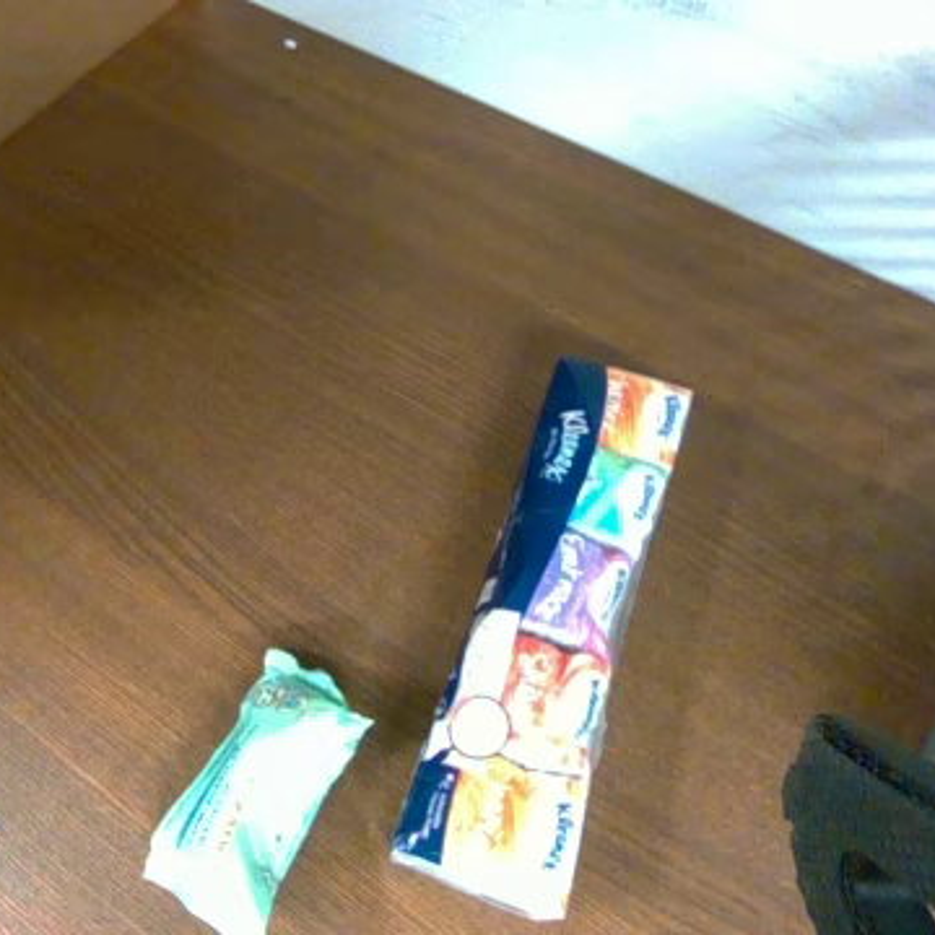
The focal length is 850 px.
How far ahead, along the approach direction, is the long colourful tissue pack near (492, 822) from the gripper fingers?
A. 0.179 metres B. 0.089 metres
A
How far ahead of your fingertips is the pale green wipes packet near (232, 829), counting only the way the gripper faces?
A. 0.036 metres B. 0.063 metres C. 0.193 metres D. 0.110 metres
C
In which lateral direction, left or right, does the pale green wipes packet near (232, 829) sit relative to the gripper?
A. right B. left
B
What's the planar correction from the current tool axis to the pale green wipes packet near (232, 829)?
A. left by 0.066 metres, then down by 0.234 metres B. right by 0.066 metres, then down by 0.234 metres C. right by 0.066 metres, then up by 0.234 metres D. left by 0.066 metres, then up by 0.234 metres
A
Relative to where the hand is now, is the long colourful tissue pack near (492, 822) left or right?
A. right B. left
A
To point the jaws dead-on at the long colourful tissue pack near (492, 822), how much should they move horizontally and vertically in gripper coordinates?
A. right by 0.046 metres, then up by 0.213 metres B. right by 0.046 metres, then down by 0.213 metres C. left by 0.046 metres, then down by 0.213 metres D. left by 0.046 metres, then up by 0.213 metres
B
